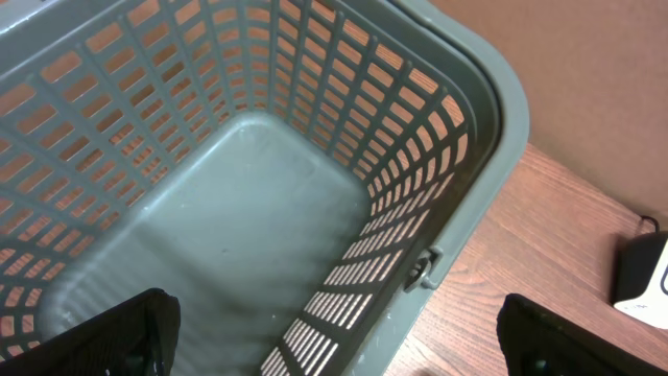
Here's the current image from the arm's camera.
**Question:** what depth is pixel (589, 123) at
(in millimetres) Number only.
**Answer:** 506

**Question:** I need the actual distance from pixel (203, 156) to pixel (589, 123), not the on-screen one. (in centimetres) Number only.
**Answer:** 56.4

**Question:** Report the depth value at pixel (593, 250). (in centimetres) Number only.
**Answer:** 52.4

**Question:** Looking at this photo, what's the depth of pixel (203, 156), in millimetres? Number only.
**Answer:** 450

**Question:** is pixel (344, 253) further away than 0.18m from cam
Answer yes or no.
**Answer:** yes

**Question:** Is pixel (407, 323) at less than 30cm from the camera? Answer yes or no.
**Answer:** yes

